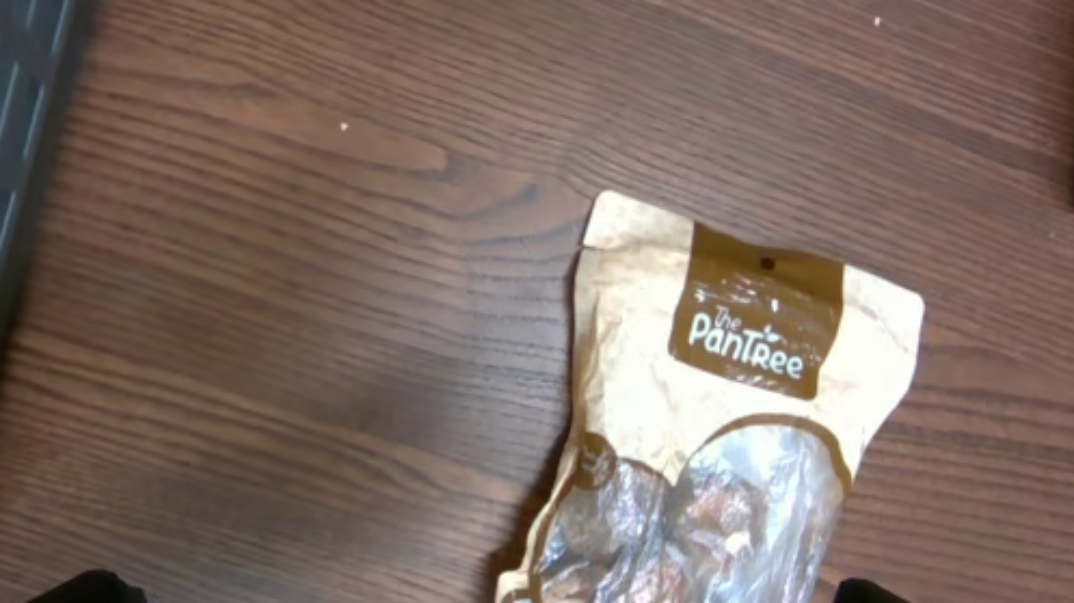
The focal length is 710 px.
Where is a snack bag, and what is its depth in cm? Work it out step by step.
Location: (748, 342)
Opposite edges: (561, 464), (831, 532)
Size in the image = √((831 − 561)² + (532 − 464)²) = 278 px
Actual size ≈ 11.7 cm
Depth = focal length × actual size / size in the image = 710 × 11.7 / 278 = 29.9 cm
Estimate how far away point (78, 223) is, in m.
0.28
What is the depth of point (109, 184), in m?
0.28
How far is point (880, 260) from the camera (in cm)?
31.5
